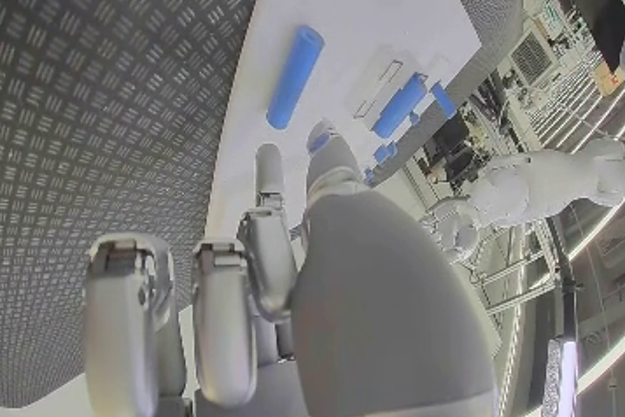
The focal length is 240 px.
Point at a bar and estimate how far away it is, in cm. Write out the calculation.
Location: (294, 77)
Endpoints: (274, 126), (312, 30)
Size in pixels = √((312 - 274)² + (126 - 30)²) = 103 px
True size ≈ 4.8 cm
Distance from the camera = focal length · true size / size in pixels = 240 · 4.8 / 103 = 11.2 cm
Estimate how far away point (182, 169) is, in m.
0.136
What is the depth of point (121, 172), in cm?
10.3
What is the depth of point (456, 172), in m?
1.652
